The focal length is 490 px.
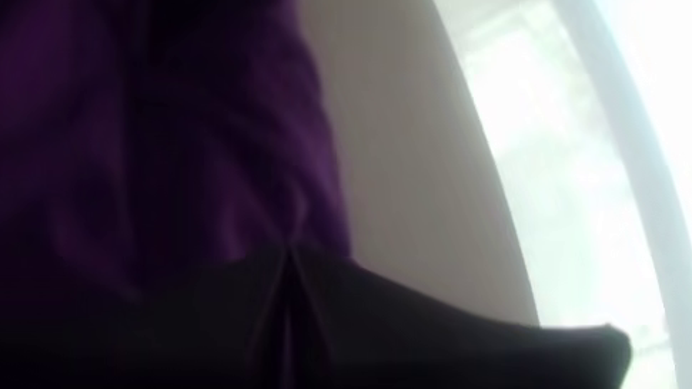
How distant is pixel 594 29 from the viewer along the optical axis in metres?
0.587

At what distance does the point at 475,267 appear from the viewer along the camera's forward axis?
0.395 metres

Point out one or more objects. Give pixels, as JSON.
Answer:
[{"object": "t-shirt", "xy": [136, 128]}]

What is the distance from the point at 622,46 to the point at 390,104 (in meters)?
0.411

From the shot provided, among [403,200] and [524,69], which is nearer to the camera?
[403,200]

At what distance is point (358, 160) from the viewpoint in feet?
1.016

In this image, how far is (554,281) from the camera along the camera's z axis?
0.602m

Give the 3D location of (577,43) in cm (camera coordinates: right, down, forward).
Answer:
(32.5, -19.6, 60.2)

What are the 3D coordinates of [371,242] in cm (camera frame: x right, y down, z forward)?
(1.5, 2.9, 29.1)

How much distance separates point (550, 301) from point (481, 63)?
0.350m

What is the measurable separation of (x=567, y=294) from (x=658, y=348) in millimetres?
154

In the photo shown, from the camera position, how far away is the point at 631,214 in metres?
0.556

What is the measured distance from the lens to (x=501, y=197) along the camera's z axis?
50.0 cm

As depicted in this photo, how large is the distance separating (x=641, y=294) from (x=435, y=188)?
0.374 metres

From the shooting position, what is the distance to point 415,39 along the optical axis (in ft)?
1.526

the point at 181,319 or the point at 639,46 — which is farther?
the point at 639,46

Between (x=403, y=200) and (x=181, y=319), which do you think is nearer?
(x=181, y=319)

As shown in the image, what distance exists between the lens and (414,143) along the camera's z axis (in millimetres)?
382
